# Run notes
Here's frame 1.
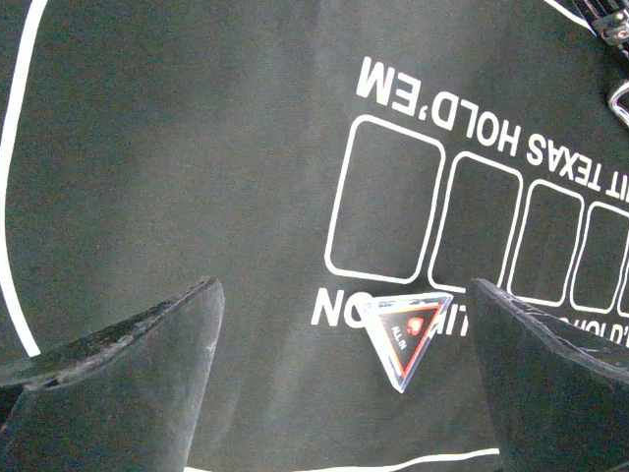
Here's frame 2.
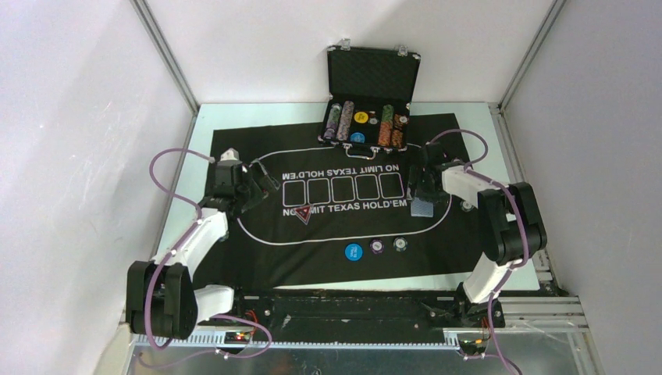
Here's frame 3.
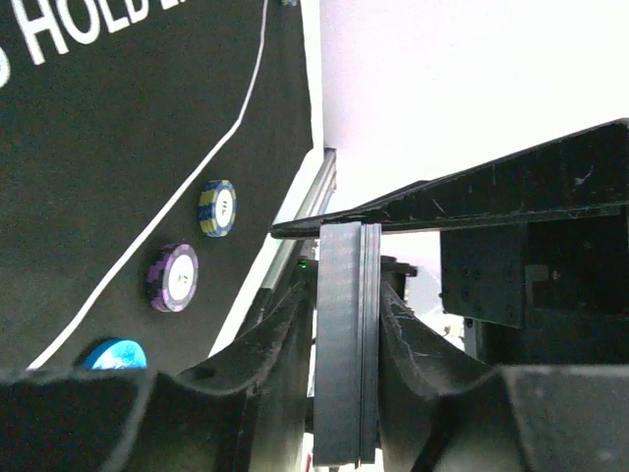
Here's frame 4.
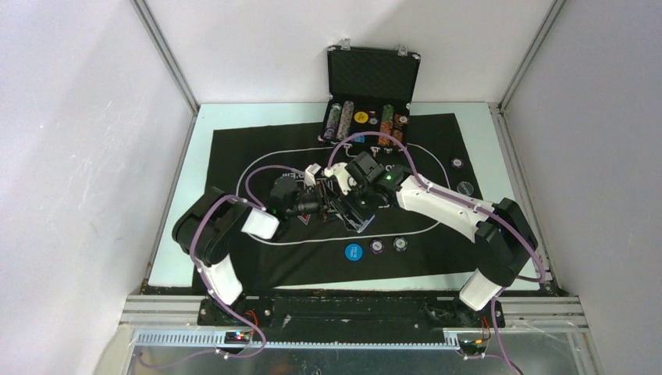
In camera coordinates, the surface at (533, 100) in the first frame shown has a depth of 0.295 meters.
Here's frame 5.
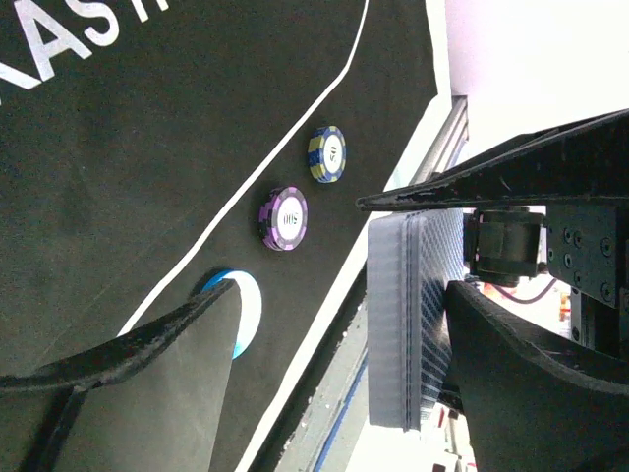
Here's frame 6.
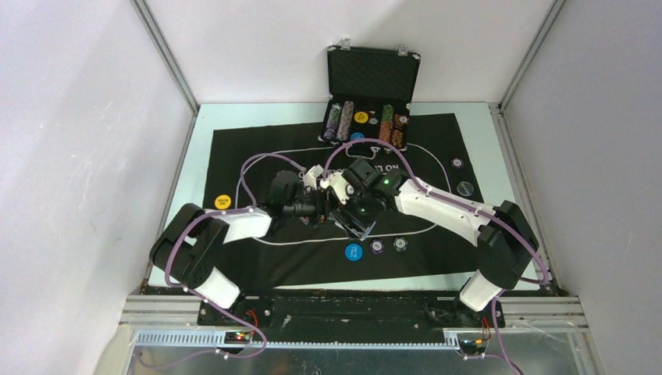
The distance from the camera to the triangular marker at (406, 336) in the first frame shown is 0.264 meters.
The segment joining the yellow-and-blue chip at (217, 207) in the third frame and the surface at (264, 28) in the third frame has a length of 0.186 meters.
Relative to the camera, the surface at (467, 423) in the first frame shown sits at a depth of 0.309 meters.
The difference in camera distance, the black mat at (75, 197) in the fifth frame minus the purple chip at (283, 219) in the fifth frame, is -0.100 meters.
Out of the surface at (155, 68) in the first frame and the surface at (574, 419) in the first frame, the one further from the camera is the surface at (155, 68) in the first frame.
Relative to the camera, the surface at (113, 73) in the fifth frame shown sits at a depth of 0.170 meters.
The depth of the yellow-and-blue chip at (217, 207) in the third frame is 0.297 meters.
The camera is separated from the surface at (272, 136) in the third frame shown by 0.426 meters.
